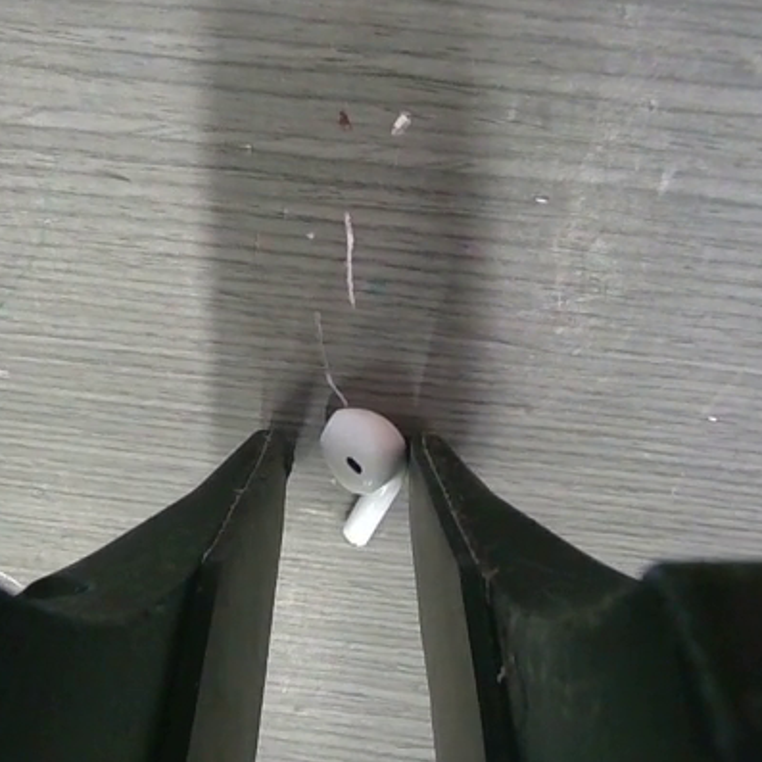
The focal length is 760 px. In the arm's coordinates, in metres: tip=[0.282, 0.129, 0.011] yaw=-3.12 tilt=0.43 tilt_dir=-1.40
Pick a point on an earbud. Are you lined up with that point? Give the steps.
Earbud: pixel (359, 444)
Going straight down, the gripper lands at: (345, 448)
Offset right in the image ~ 0.003 m
Offset up in the image ~ 0.005 m
Image right, in the arm's axes = (cos(yaw), sin(yaw)) = (cos(-3.12), sin(-3.12)) = (-1.000, -0.022)
Image up, in the arm's axes = (-sin(yaw), cos(yaw)) = (0.022, -1.000)
Move = offset right * image right + offset up * image up = 0.003 * (-1.000, -0.022) + 0.005 * (0.022, -1.000) = (-0.003, -0.005) m
Target = tip + move = (0.282, 0.129) + (-0.003, -0.005) = (0.279, 0.124) m
Length of the move = sqrt((-0.003)**2 + (-0.005)**2) = 0.006 m
Lined up (within 0.02 m)? 0.006 < 0.02, so yes
